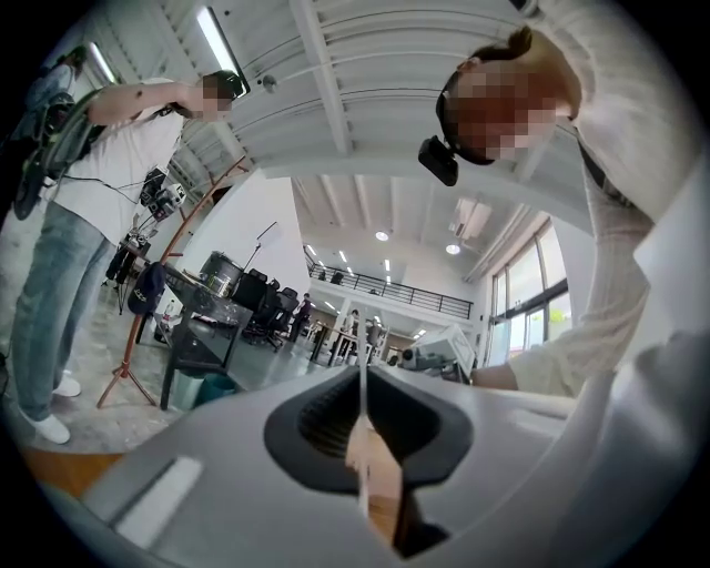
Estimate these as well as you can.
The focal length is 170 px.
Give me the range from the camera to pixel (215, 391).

approximately 78 cm

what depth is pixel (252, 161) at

approximately 212 cm

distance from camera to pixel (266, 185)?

approximately 246 cm

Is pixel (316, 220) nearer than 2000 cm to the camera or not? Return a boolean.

true

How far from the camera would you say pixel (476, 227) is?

approximately 444 cm

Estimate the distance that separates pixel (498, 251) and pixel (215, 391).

approximately 662 cm

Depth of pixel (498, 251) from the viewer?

approximately 432 cm

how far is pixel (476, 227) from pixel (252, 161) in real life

approximately 590 cm

